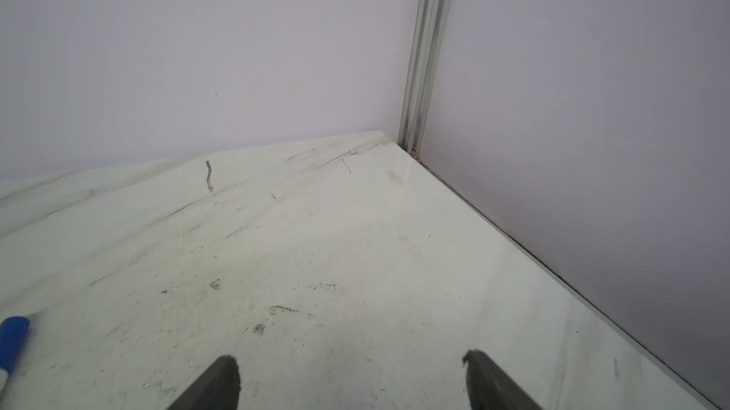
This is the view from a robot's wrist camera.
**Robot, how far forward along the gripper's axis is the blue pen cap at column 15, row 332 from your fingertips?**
6.9 cm.

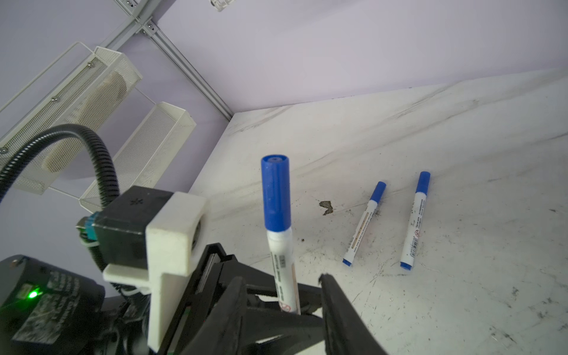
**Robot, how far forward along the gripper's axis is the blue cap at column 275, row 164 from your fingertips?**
1.8 cm.

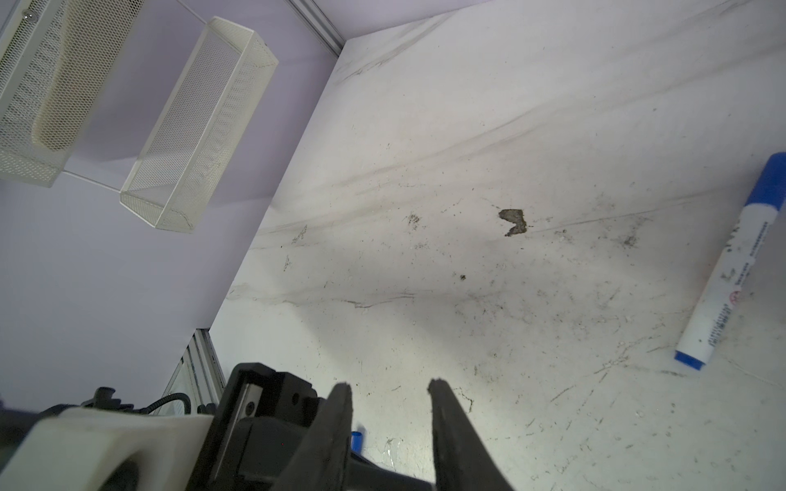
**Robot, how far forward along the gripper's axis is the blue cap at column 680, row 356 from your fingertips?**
5.9 cm.

